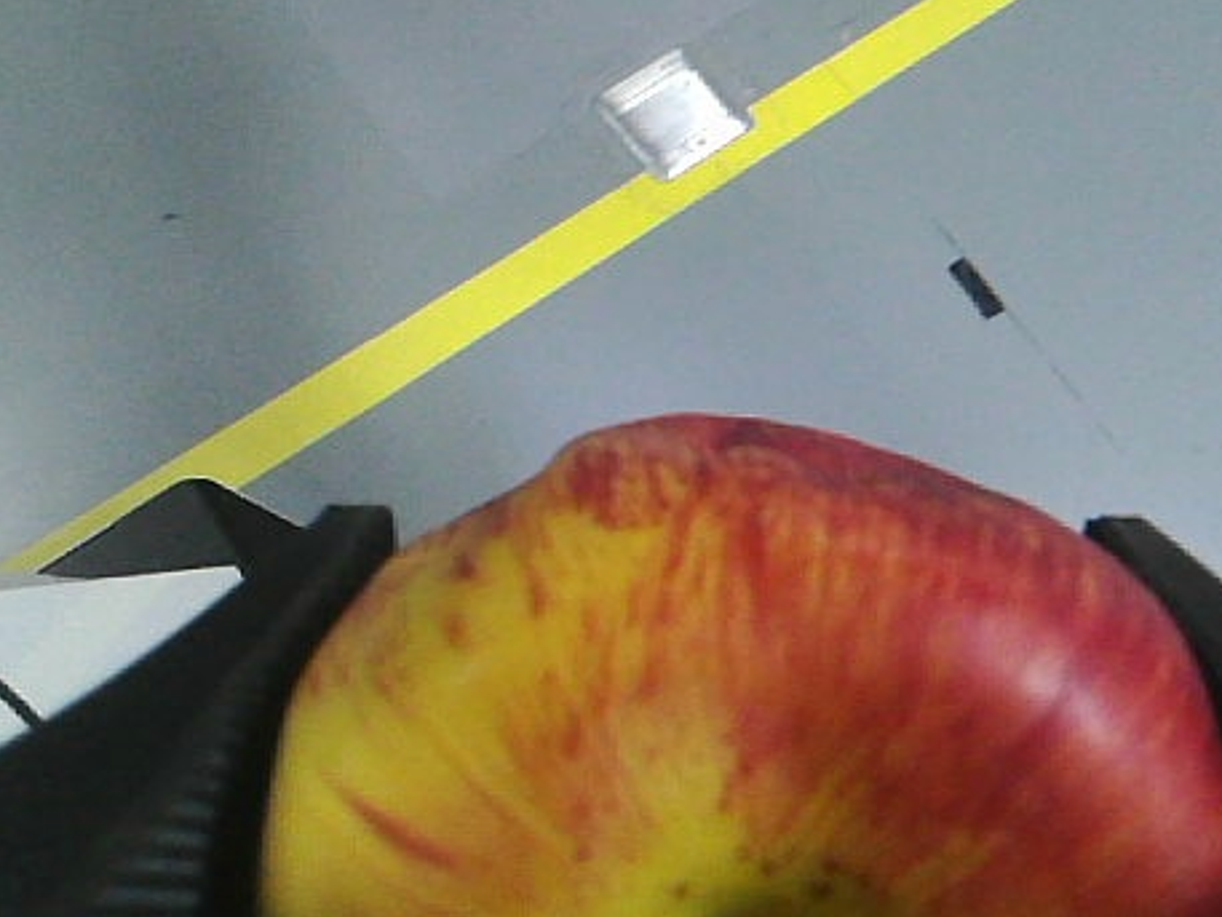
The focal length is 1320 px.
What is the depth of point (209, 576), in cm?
63.6
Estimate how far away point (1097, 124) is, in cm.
130.5
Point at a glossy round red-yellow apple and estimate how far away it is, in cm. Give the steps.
Pixel: (744, 688)
Edges: (298, 688), (1204, 688)
Span in pixels = 1204 − 298 = 906 px
Physical span ≈ 6.4 cm
Distance from the camera = focal length × physical span / span in pixels = 1320 × 6.4 / 906 = 9.3 cm
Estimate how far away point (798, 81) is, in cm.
130.6
